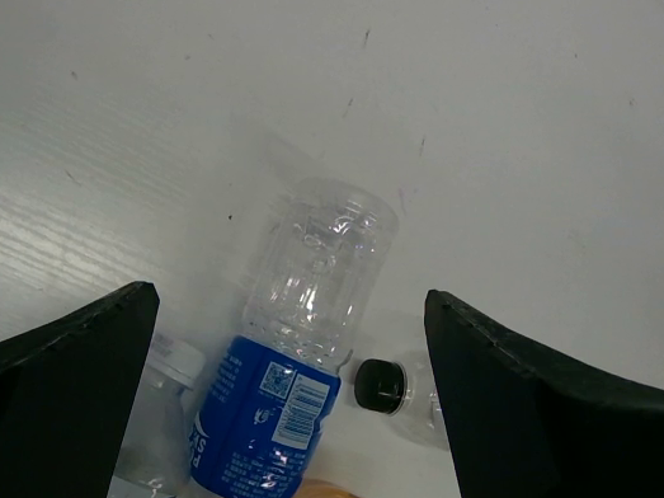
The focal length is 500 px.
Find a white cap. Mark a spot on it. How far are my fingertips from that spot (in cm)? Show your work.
Where the fingertips would meet: at (286, 298), depth ≈ 14.9 cm
White cap: at (173, 357), depth ≈ 23.1 cm
Forward = object depth − fingertip depth = 23.1 − 14.9 = 8.2 cm
Right of the fingertips ≈ -5.6 cm
Down from the fingertips ≈ 3.7 cm
Distance = √(forward² + right² + down²) = √(8.2² + (-5.6)² + 3.7²) = 10.6 cm
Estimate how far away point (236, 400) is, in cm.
23.4
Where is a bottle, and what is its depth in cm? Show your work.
Position in the image: (274, 389)
Edges: (230, 347), (337, 394)
Apparent size = √((337 − 230)² + (394 − 347)²) = 117 px
Real size ≈ 5.8 cm
Depth = focal length × real size ÷ apparent size = 500 × 5.8 ÷ 117 = 24.8 cm
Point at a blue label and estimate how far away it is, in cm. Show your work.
Position in the image: (258, 422)
Edges: (203, 404), (313, 451)
Apparent size = √((313 − 203)² + (451 − 404)²) = 120 px
Real size ≈ 5.8 cm
Depth = focal length × real size ÷ apparent size = 500 × 5.8 ÷ 120 = 24.2 cm
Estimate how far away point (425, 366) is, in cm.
34.2
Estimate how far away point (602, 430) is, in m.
0.059
